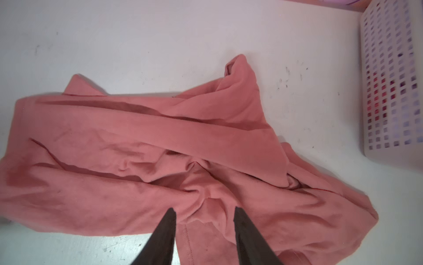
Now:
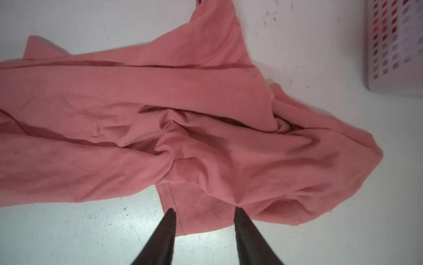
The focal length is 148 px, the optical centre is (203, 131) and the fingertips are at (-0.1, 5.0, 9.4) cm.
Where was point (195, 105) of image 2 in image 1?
[220, 158]
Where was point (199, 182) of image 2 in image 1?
[220, 223]
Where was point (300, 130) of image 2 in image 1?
[308, 188]
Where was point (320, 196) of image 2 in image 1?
[324, 253]
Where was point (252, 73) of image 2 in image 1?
[269, 134]
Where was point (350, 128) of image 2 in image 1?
[350, 189]
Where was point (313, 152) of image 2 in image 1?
[319, 211]
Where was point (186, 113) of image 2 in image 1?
[209, 160]
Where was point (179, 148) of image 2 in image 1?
[208, 188]
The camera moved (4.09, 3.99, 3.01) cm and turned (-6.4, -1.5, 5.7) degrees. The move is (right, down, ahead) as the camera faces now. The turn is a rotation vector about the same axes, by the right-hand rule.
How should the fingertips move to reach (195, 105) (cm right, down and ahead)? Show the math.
Match in image 1: (220, 158)
Lens distortion: small, but non-square pixels can throw off triangulation
Depth by eye ~ 18.6 cm
Right of the camera ~ -1.0 cm
Down from the camera ~ -3.0 cm
From the fingertips = (right, down, depth) - fingertips = (-1.0, -3.0, 18.6) - (-0.1, 5.0, 9.4) = (-0.9, -8.0, 9.2) cm
Between the fingers? no
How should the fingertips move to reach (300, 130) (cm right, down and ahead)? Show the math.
Match in image 1: (308, 188)
Lens distortion: small, but non-square pixels can throw off triangulation
Depth by eye ~ 18.9 cm
Right of the camera = (x - centre x) * depth / focal length = (300 - 203) * 18.9 / 148 = 12.4 cm
Down from the camera = (y - centre y) * depth / focal length = (130 - 131) * 18.9 / 148 = -0.1 cm
From the fingertips = (right, down, depth) - fingertips = (12.4, -0.1, 18.9) - (-0.1, 5.0, 9.4) = (12.5, -5.1, 9.5) cm
Between the fingers? no
